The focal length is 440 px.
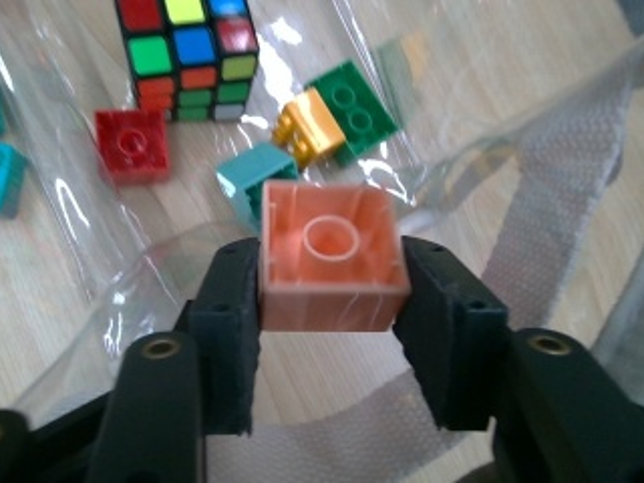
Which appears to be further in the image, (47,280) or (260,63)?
(260,63)

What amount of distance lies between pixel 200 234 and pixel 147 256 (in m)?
0.03

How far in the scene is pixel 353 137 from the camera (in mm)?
235

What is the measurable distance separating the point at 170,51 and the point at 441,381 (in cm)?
16.7

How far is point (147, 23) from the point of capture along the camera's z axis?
0.576 ft

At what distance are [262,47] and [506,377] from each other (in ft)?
0.77

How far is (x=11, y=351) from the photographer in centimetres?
19.3

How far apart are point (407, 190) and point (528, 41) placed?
0.15m

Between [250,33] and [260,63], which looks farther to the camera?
[260,63]

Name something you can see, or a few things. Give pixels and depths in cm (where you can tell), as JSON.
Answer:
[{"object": "red brick", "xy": [129, 141], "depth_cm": 20.3}, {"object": "green brick", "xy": [355, 95], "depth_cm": 23.7}, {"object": "yellow brick", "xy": [310, 125], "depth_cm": 21.8}, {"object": "pale orange brick", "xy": [331, 242]}]

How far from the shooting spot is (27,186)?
0.20 metres

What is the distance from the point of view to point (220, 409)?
2.82 inches

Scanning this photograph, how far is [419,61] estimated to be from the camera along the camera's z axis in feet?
0.92

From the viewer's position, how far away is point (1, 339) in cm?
19.3

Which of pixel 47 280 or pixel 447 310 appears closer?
pixel 447 310

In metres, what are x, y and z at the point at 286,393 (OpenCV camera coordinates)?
(-0.019, 0.079, 0.227)

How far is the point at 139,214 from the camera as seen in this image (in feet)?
0.72

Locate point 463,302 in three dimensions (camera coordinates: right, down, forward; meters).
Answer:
(0.022, 0.010, 0.071)
